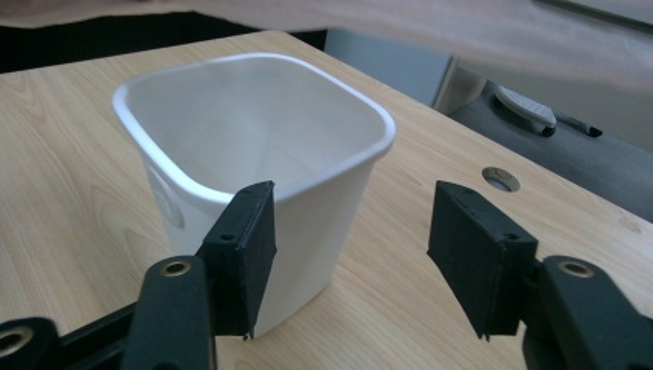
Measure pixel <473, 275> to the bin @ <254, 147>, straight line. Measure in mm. 213 millimetres.
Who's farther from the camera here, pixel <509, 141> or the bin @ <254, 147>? Pixel <509, 141>.
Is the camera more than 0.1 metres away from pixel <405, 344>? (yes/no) Yes.
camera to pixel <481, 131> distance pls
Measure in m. 1.764 metres.
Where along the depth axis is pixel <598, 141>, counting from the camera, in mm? 1865 millimetres.
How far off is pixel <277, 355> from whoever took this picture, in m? 0.237 metres.
